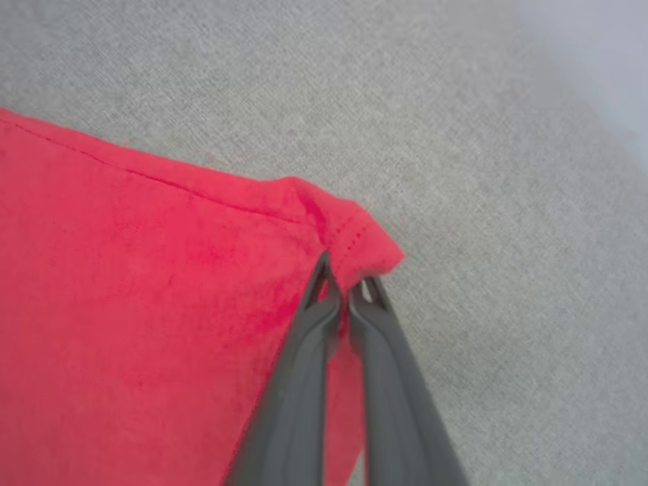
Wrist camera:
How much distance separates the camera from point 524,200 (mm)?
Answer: 219mm
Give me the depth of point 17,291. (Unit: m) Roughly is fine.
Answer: 0.17m
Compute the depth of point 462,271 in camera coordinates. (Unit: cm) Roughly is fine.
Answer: 20cm
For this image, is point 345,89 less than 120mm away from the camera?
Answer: no
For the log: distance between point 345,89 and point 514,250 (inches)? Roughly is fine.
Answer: 6in
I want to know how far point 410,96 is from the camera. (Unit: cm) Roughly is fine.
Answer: 21cm
